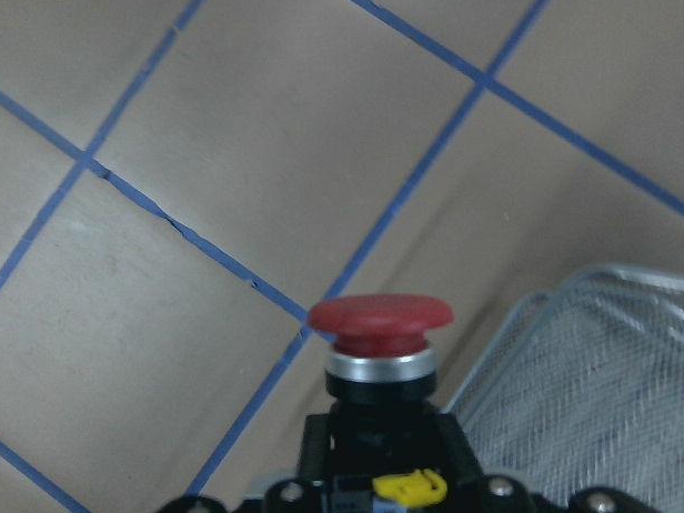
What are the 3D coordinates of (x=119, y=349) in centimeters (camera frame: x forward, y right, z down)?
(42.7, -18.4, 7.7)

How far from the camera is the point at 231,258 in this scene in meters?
0.42

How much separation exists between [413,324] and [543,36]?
0.36 meters

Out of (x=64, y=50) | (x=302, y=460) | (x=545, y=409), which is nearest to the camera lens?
(x=302, y=460)

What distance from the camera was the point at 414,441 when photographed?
13.9 centimetres

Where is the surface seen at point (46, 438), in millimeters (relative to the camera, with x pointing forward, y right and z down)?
(429, -247, 152)

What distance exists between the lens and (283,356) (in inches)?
16.35

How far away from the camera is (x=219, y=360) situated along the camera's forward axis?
0.42m

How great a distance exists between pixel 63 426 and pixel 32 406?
0.105 ft

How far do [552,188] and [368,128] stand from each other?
152 mm

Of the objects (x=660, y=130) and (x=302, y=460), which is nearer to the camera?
(x=302, y=460)

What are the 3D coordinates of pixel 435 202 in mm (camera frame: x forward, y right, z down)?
(410, 74, -43)

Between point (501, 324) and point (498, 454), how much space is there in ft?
0.32

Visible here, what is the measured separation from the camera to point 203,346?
421mm

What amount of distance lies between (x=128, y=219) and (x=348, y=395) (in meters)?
0.35

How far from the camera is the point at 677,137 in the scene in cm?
39.7

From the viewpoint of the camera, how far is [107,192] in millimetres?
433

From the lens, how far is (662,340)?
0.38 metres

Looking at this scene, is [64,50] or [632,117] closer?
[632,117]

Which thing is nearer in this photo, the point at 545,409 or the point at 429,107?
the point at 545,409

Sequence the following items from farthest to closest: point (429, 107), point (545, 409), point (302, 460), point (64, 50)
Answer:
point (64, 50), point (429, 107), point (545, 409), point (302, 460)

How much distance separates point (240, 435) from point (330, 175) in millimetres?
222

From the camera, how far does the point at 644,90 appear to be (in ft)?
1.31
